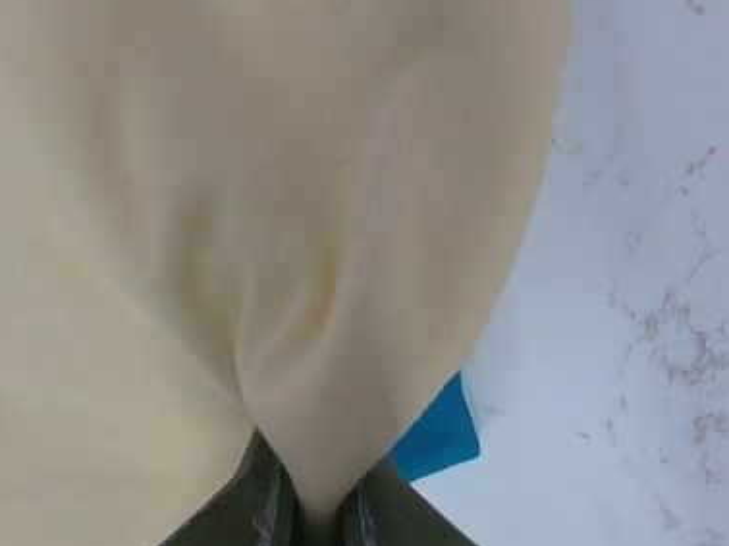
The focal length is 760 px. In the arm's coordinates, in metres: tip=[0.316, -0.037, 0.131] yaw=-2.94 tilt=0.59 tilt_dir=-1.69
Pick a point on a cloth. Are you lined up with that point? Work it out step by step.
Cloth: pixel (124, 164)
Where the gripper would land: (258, 296)
Gap right in the picture ≈ -0.036 m
Gap up in the picture ≈ 0.046 m
Picture right, in the arm's axes = (cos(yaw), sin(yaw)) = (cos(-2.94), sin(-2.94)) = (-0.980, -0.200)
Picture up, in the arm's axes = (-sin(yaw), cos(yaw)) = (0.200, -0.980)
Move = gap right · picture right + gap up · picture up = -0.036 · (-0.980, -0.200) + 0.046 · (0.200, -0.980) = (0.044, -0.038) m
Goal = tip + move = (0.316, -0.037) + (0.044, -0.038) = (0.360, -0.075) m
Length of the move = √(0.044² + (-0.038)²) = 0.058 m
Lined up (within 0.02 m)? 0.058 ≥ 0.02, so no
